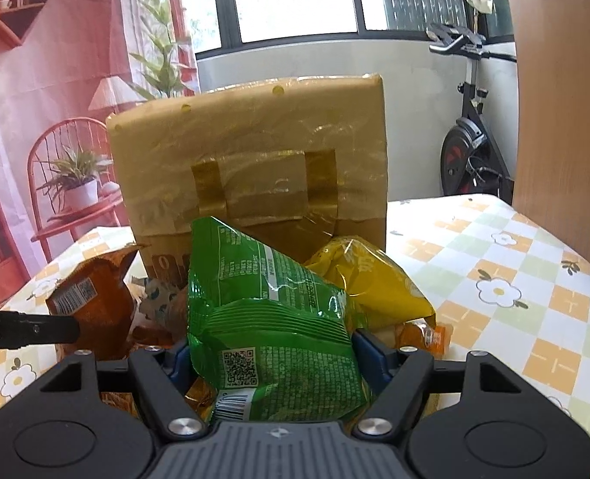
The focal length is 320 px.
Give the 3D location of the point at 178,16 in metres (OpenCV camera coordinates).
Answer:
(-0.543, -1.096, 1.223)

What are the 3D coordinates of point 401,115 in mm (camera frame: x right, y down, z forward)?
(586, -685, 1628)

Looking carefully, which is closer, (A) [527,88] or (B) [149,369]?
(B) [149,369]

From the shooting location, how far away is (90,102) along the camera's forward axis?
958mm

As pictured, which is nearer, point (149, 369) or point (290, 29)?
point (149, 369)

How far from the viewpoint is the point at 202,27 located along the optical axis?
61.01 inches

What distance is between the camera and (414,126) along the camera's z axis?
164.5 centimetres

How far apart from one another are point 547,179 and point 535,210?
7.5cm

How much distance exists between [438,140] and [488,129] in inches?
20.31

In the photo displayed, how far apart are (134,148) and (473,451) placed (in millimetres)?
363

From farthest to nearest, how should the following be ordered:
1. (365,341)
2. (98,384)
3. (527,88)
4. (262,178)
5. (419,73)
(419,73)
(527,88)
(262,178)
(365,341)
(98,384)

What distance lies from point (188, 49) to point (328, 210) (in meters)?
1.464

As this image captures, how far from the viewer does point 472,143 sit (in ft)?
3.996

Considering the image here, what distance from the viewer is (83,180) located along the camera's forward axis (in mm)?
999

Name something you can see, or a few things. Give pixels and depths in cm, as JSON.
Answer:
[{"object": "green snack bag", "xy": [269, 335], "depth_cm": 10.7}]

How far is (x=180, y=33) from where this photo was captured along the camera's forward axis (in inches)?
49.59

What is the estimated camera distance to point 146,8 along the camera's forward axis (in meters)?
1.050

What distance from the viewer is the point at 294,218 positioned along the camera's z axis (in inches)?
12.65
